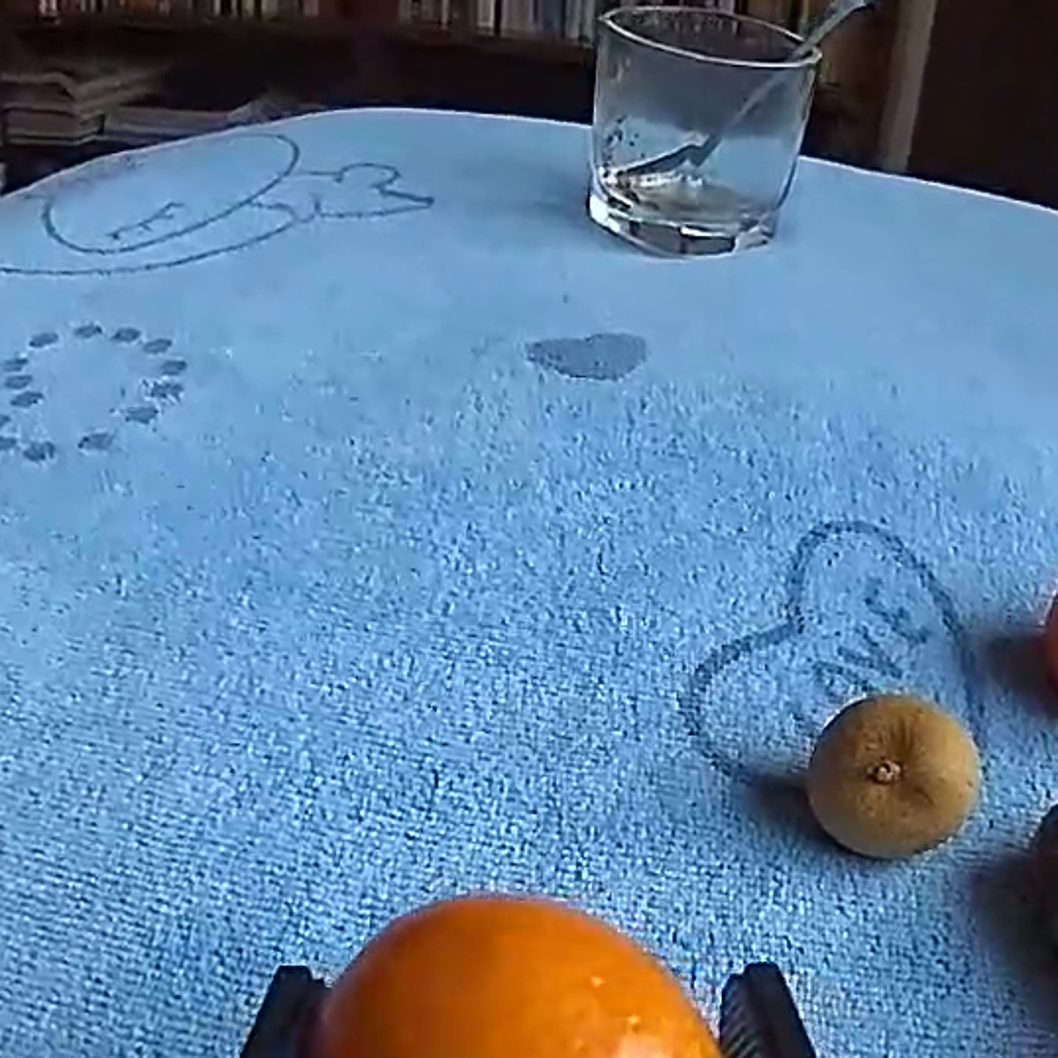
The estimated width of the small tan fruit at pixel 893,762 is 26 mm.
